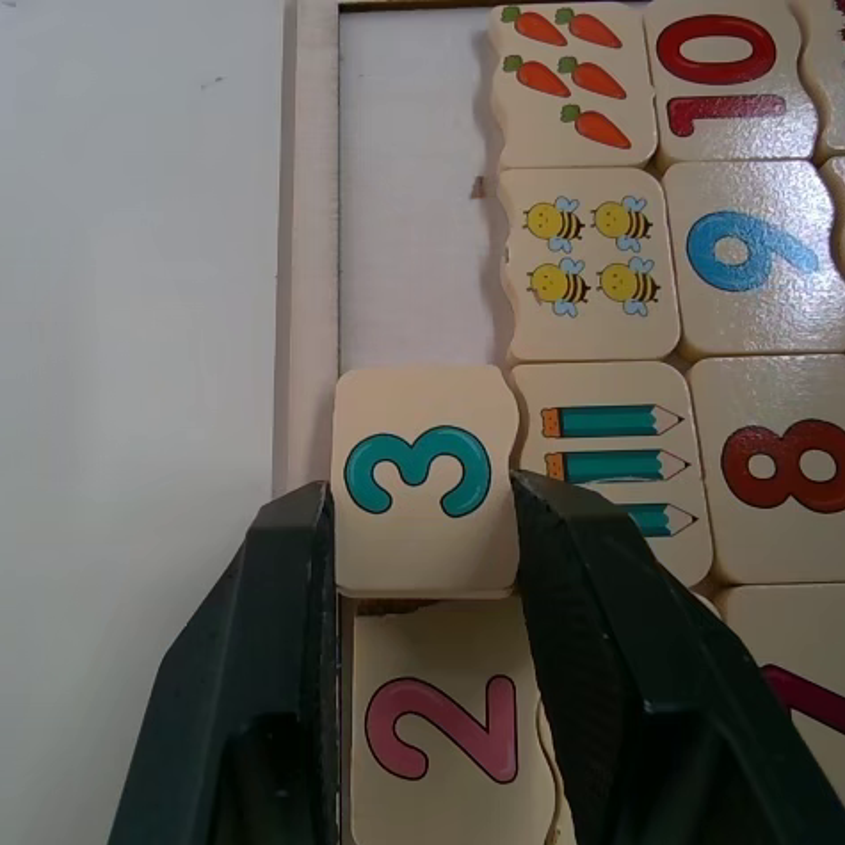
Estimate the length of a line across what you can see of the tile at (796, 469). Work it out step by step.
Actual size ≈ 3.5 cm
Edge pixels: (780, 358), (812, 580)
Apparent size = √((812 − 780)² + (580 − 358)²) = 224 px
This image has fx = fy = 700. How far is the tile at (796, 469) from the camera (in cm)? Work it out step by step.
Distance from the camera = focal length × actual size / apparent size = 700 × 3.5 / 224 = 10.9 cm
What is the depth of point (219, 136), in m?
0.14
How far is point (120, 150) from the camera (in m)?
0.14
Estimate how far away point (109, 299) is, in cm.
12.7
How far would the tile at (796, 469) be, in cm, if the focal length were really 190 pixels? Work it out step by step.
Distance from the camera = focal length × actual size / apparent size = 190 × 3.5 / 224 = 3.0 cm
